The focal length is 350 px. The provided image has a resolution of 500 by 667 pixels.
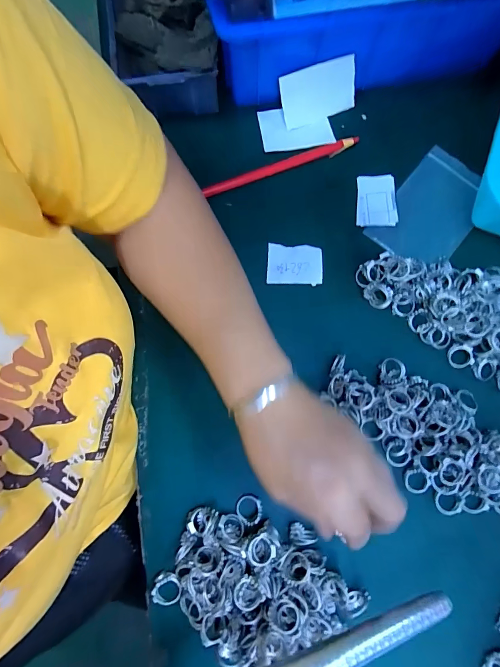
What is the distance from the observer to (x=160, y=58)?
0.32 meters

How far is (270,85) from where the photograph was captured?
339 mm

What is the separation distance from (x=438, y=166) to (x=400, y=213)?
2.60 inches

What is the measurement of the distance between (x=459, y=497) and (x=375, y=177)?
306 mm

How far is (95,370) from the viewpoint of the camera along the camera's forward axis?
19.8 centimetres

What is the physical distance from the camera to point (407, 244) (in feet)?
1.12

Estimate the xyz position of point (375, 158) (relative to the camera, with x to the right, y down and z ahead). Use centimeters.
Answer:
(12.8, -17.9, 35.6)

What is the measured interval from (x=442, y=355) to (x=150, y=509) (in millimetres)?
292

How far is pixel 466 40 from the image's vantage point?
12.79 inches

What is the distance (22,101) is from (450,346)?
13.53 inches

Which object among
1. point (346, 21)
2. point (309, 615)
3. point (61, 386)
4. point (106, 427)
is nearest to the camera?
point (61, 386)

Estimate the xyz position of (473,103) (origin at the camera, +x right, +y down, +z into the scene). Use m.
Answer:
(0.225, -0.232, 0.350)

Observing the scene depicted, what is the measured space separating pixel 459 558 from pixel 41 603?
319 millimetres

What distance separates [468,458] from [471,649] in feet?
0.52

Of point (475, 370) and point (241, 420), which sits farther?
point (475, 370)

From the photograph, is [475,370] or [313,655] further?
[475,370]

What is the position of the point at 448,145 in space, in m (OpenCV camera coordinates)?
(0.201, -0.190, 0.352)

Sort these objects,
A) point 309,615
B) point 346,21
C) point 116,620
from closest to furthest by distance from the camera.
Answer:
point 309,615 → point 346,21 → point 116,620

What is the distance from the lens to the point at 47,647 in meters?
0.32

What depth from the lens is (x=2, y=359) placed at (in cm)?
14.7

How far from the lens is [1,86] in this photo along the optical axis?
0.425ft

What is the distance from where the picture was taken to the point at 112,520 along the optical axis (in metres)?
0.32

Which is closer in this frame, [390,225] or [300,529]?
[300,529]
